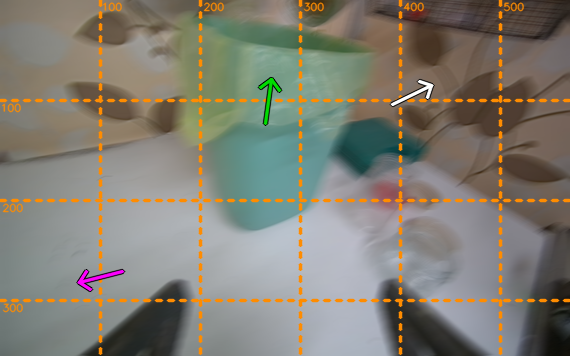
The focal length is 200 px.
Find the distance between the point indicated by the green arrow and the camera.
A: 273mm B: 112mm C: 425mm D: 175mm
D
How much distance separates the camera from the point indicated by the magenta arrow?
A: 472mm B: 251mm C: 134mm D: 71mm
B
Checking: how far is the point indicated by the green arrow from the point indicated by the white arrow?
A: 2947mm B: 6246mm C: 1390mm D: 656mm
D
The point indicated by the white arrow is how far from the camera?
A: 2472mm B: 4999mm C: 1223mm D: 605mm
D
